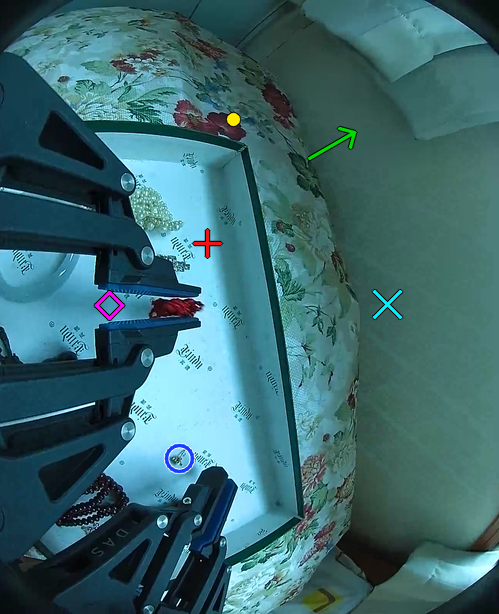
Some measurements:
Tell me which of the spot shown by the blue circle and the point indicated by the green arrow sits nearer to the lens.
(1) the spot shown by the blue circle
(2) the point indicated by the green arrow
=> 1
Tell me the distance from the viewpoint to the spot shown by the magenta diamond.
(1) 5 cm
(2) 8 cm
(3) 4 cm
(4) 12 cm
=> 4
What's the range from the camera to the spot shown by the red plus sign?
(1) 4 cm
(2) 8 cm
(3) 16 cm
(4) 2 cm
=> 3
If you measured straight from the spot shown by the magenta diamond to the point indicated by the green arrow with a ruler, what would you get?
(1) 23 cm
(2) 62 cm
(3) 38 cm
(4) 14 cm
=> 3
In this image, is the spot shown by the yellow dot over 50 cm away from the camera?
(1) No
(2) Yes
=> 1
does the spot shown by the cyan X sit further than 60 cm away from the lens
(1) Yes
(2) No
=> 2
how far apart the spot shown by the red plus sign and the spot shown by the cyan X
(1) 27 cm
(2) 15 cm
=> 1
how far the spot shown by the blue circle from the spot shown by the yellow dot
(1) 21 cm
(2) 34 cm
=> 2
